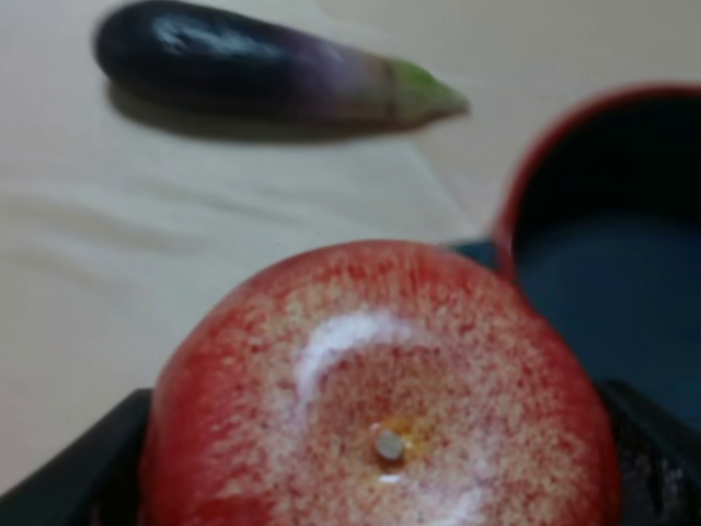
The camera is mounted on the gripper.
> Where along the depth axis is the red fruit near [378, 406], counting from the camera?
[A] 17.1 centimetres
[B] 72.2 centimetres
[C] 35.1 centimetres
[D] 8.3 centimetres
[D] 8.3 centimetres
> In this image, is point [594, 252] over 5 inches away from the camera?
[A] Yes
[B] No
[A] Yes
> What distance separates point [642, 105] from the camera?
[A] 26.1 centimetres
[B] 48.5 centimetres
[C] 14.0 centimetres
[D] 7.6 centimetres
[A] 26.1 centimetres
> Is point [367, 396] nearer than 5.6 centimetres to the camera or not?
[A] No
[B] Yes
[A] No
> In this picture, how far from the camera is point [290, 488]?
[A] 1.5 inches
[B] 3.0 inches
[B] 3.0 inches
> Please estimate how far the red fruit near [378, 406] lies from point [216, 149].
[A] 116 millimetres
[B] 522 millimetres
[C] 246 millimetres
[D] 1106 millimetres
[C] 246 millimetres
